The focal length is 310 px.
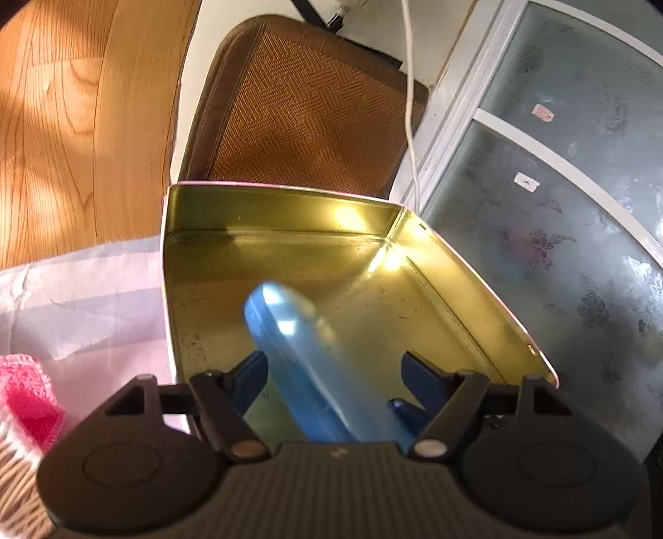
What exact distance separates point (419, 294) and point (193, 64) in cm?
38.2

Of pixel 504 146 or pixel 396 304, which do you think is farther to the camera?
pixel 504 146

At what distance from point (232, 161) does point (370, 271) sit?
21.9 cm

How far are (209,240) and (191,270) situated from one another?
0.172 feet

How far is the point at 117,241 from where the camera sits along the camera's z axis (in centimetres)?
27.4

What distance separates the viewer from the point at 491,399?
0.277ft

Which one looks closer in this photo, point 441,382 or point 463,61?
point 441,382

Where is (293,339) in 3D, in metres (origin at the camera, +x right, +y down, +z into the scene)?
(-0.022, 0.027, 0.149)

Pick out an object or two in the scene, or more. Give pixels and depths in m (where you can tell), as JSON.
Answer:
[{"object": "pale striped cloth", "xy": [83, 290], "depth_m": 0.206}, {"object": "open tin box", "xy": [281, 213], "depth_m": 0.346}, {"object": "white cable", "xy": [410, 103]}, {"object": "pink knitted cloth", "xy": [29, 398]}, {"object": "wooden floor", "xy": [62, 124]}, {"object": "brown woven cushion", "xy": [306, 108], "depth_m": 0.332}]

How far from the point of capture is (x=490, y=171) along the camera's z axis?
1.442ft

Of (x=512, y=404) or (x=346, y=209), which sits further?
(x=346, y=209)

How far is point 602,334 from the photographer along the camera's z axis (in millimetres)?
336

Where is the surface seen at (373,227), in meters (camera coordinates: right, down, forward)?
(0.047, -0.078, 0.421)

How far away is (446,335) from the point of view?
0.341 m

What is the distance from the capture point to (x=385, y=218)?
415 mm

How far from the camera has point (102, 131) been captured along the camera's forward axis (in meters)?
0.219

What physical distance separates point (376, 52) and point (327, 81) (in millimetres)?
102

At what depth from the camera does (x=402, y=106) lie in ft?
1.369
